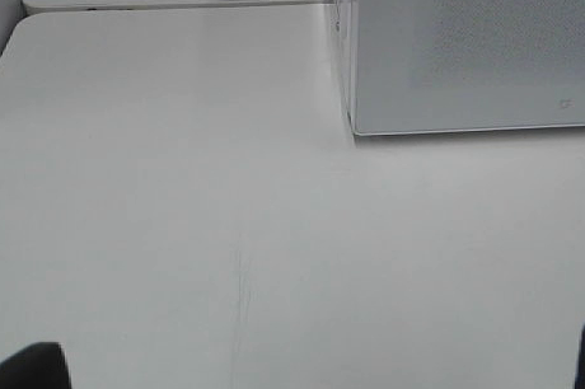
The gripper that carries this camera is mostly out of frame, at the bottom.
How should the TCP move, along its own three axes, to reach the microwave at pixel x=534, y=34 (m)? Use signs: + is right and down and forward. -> [0.168, -0.034, 0.411]
